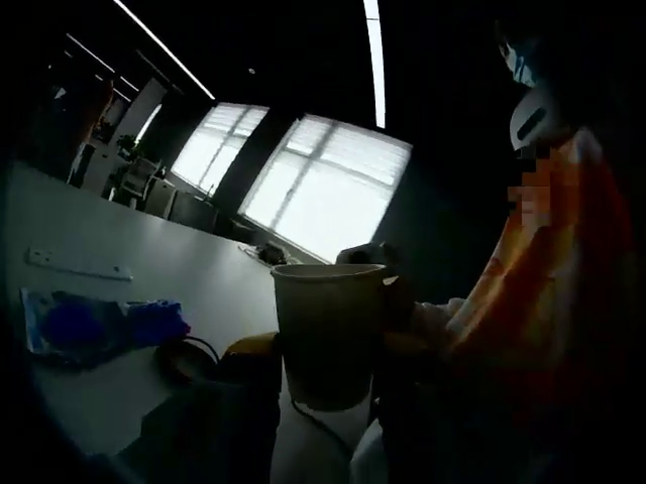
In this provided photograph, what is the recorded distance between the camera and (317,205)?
255.6cm

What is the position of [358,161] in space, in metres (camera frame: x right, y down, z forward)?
(0.372, -0.974, 2.528)

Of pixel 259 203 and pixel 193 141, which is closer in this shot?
pixel 259 203

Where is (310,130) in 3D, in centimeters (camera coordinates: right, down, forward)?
(-27.0, -158.1, 279.8)

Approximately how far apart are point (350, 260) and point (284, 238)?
7.724ft

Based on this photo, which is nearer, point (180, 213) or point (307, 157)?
point (180, 213)

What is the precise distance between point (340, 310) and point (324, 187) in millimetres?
2577

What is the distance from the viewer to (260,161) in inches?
110.32

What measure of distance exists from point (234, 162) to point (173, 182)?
1568 millimetres

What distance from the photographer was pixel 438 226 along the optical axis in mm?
2094

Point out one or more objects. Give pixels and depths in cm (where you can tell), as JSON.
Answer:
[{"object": "white strip", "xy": [77, 266]}, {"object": "coiled black cable", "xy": [194, 355]}, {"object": "white paper cup", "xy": [327, 327], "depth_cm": 9.6}, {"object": "blue plastic packet", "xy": [85, 325]}]

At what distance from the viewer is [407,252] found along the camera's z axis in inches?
84.18

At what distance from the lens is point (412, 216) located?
2179 millimetres

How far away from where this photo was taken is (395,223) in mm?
2215

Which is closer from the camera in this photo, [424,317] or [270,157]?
[424,317]

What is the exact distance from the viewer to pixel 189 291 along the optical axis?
0.466m

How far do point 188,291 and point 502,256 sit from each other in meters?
0.632

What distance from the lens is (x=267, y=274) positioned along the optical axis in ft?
3.731
